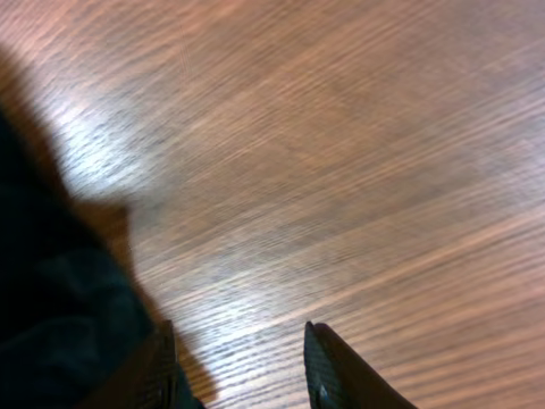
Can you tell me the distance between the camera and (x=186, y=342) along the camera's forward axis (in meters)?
0.188

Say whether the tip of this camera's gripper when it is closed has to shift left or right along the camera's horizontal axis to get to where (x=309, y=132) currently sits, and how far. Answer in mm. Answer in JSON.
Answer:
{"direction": "right", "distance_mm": 20}

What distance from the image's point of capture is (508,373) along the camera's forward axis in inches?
6.79

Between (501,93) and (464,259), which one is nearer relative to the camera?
(501,93)

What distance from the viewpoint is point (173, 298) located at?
178 millimetres

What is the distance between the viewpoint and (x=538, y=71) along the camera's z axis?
0.407 feet

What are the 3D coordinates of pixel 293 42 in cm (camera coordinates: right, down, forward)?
(0.7, -5.6, 12.8)

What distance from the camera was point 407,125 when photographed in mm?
135

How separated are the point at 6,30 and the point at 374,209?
0.161m

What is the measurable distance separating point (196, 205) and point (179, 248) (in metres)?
0.024

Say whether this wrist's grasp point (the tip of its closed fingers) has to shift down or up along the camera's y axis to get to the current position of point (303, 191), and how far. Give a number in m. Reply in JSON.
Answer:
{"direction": "up", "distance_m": 0.040}

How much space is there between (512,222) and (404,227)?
39 millimetres

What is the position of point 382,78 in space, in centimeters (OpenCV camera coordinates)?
(3.8, -4.3, 13.0)

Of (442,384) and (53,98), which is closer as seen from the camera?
(53,98)

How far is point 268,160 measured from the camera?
5.72 inches

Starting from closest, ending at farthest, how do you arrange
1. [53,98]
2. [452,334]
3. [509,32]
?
[509,32] < [53,98] < [452,334]

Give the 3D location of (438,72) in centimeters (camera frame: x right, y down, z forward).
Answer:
(5.6, -4.5, 12.7)

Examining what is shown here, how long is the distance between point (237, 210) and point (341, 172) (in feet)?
0.148

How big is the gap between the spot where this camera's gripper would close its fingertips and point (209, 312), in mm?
89

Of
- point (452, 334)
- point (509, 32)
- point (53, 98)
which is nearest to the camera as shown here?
point (509, 32)

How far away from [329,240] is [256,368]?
0.274 ft

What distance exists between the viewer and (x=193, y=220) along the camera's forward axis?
160 millimetres

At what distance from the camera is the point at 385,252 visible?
0.510 feet

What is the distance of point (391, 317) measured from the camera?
0.551 ft

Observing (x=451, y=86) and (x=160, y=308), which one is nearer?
(x=451, y=86)

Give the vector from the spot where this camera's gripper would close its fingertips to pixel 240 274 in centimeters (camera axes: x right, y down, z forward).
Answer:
(-0.8, -0.3, 7.3)

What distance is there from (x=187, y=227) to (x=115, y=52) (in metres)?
0.076
